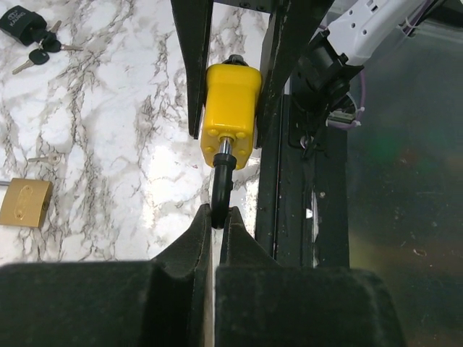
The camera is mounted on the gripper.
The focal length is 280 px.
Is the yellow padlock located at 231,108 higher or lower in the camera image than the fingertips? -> higher
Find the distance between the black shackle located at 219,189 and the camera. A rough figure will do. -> 12 centimetres
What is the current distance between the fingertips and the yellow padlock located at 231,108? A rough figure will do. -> 5 centimetres
